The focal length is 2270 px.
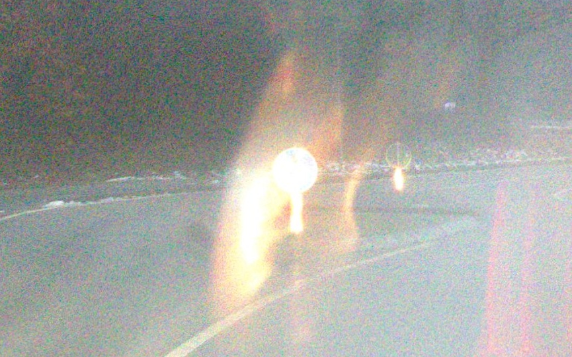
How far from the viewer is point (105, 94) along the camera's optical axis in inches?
2442

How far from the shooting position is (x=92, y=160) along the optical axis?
2438 inches

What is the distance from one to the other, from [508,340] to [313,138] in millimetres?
13531

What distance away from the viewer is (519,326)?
18.3 m

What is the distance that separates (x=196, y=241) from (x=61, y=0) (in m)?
29.9

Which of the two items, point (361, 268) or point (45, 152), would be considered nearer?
point (361, 268)

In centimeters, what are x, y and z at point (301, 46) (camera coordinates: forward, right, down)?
(3022, 20, -175)

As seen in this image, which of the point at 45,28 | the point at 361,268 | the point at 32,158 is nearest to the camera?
the point at 361,268

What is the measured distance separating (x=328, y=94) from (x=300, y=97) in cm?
39

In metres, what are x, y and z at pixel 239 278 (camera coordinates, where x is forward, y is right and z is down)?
(30.23, -0.62, 1.32)

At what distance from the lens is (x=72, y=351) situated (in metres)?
16.1

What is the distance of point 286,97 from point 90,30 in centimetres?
3512

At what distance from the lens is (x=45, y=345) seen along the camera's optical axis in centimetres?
1634

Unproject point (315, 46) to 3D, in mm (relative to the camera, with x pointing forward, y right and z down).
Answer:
(30220, 399, -1749)

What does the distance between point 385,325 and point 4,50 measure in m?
30.9

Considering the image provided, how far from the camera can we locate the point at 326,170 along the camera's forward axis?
3019cm

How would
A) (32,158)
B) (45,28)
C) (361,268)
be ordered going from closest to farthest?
(361,268) < (32,158) < (45,28)

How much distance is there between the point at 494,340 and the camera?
1711 cm

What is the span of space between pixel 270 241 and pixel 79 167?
1256 inches

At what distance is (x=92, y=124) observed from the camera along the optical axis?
209 ft

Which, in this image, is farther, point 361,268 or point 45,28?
point 45,28

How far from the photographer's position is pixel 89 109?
202 ft
